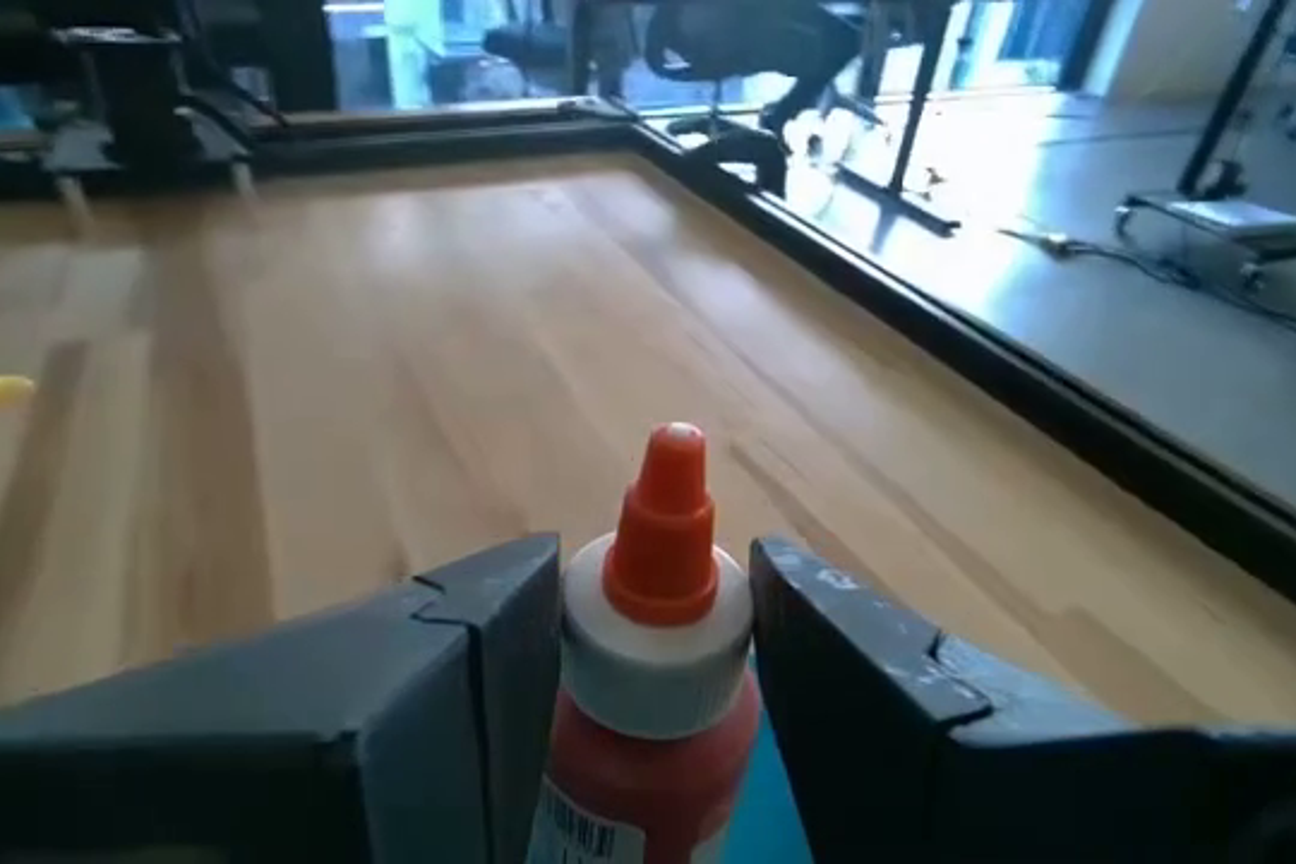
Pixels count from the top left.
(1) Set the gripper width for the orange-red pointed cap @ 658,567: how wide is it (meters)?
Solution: about 0.012 meters
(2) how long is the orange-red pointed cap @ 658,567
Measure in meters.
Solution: about 0.026 meters
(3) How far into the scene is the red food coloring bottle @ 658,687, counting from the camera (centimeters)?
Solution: about 9.9 centimeters
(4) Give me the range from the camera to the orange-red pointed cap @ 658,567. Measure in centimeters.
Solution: about 10.0 centimeters
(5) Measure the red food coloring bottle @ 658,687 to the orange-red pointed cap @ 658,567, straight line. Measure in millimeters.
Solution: about 15 millimeters
